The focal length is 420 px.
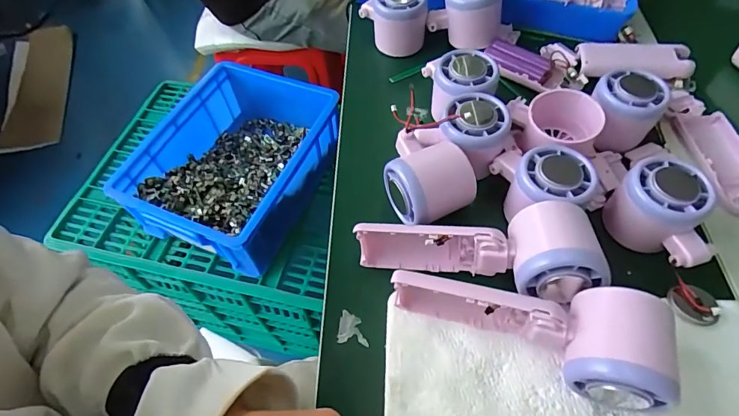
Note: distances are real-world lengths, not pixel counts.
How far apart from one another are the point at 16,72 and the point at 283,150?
1.469 meters

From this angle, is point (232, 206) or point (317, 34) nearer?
point (232, 206)

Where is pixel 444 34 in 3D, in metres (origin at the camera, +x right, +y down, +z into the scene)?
(0.082, -0.189, 0.456)

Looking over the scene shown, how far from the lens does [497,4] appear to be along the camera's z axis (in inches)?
16.05

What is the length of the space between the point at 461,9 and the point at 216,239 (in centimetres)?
43.2

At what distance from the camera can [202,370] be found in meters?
0.245

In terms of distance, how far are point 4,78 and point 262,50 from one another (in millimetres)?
1348

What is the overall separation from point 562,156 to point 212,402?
0.281m

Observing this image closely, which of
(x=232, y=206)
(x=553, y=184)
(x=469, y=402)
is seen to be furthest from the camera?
(x=232, y=206)

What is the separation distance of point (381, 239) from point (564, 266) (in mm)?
119

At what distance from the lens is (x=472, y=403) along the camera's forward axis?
0.863 ft

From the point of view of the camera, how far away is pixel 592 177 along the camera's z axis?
0.300 m

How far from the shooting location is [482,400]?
0.866ft

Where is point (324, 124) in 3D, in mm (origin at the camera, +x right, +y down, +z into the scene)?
(-79, -145, 729)

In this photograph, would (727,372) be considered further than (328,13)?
No

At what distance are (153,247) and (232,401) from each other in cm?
59.0

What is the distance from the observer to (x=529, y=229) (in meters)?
0.287

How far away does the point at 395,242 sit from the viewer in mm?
301

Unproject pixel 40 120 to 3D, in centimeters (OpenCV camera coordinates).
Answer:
(-132.1, -35.3, 168.7)

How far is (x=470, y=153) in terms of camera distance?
33.3 cm

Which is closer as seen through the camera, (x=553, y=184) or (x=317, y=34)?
(x=553, y=184)

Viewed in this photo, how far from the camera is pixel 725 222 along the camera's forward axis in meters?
0.324

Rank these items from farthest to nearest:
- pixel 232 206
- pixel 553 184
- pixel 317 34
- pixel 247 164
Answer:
pixel 317 34 > pixel 247 164 > pixel 232 206 > pixel 553 184
